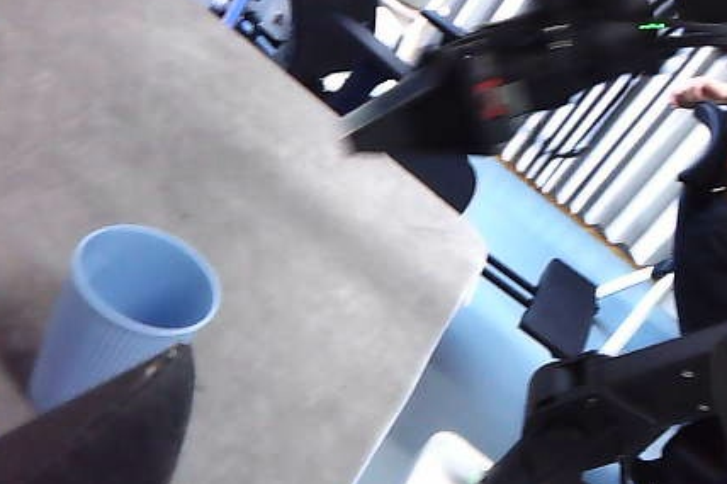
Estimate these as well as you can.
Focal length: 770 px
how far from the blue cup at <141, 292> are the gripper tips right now ~410 millimetres
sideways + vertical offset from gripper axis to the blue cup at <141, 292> left by 198 millimetres and down by 149 millimetres
